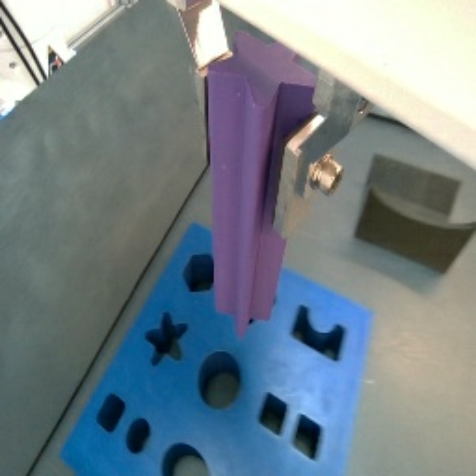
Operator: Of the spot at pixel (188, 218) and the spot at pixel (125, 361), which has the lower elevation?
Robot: The spot at pixel (188, 218).
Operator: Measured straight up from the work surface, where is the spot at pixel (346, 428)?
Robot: Roughly 2.0 in.
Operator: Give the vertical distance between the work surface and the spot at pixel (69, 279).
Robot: Roughly 2.3 in.
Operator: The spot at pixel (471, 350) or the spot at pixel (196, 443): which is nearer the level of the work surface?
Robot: The spot at pixel (471, 350).
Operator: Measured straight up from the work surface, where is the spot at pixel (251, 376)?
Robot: Roughly 2.0 in.
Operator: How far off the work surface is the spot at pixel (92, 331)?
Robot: Roughly 0.8 in.
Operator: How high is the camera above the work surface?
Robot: Roughly 13.2 in.
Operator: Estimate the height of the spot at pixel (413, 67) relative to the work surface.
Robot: Roughly 11.7 in.
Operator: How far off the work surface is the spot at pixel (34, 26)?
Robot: Roughly 6.3 in.
